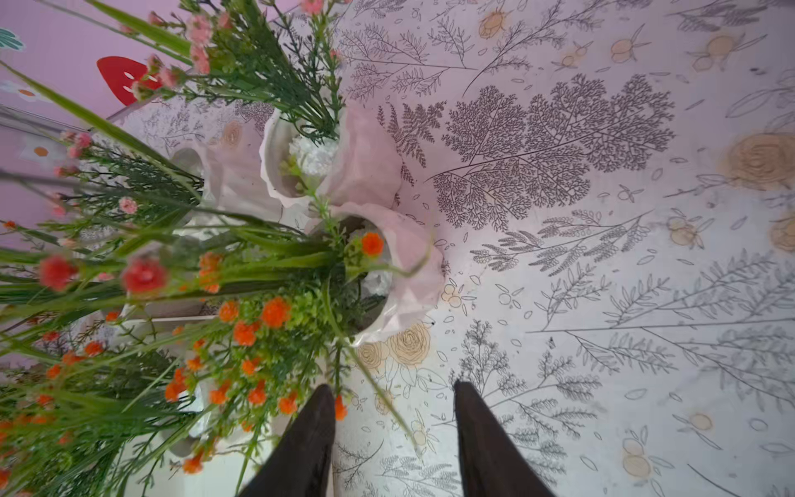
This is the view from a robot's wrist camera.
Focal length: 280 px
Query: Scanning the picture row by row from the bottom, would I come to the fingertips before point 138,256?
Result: Yes.
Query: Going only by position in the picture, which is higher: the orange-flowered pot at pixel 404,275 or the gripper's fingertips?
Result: The orange-flowered pot at pixel 404,275 is higher in the picture.
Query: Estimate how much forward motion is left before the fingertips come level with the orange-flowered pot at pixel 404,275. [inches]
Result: 2.8 inches or so.
